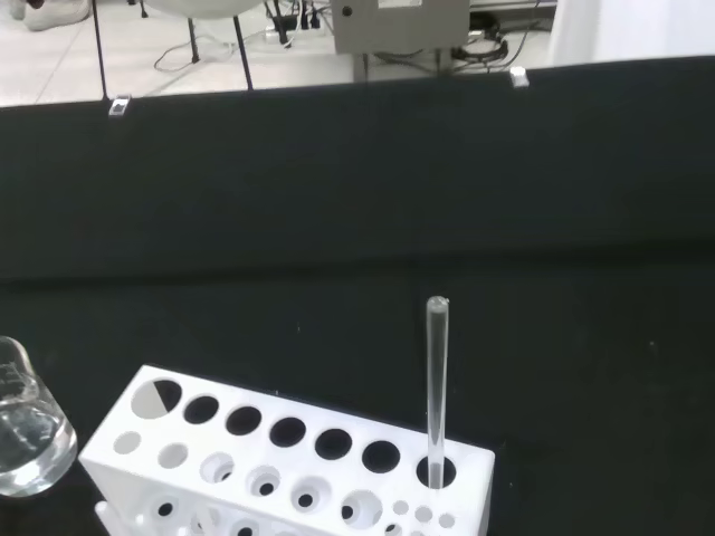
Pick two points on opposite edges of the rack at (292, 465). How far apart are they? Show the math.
Physical size ≈ 23.5 cm
Opposite edges: (82, 451), (492, 451)
Apparent size = 492 − 82 = 410 px
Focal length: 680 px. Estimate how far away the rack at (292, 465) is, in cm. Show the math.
Distance = focal length × physical size / apparent size = 680 × 23.5 / 410 = 39.0 cm
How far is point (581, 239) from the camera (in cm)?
63.0
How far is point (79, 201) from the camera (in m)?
0.72
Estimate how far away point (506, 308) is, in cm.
57.3
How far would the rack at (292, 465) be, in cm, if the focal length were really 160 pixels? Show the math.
Distance = focal length × physical size / apparent size = 160 × 23.5 / 410 = 9.2 cm
